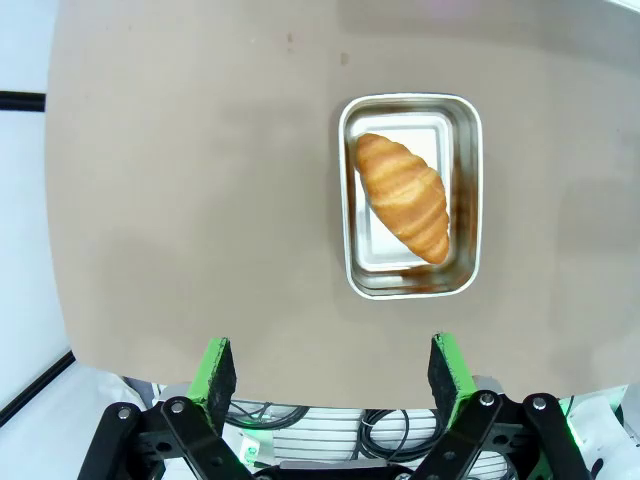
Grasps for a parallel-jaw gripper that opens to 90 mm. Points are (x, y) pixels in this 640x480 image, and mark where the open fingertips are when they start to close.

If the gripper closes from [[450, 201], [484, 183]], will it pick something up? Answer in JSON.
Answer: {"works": true}

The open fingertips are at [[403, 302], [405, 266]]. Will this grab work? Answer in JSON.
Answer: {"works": true}

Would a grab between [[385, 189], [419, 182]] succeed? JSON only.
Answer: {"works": false, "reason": "too_narrow"}

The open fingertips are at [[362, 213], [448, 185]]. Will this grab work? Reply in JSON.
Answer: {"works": true}

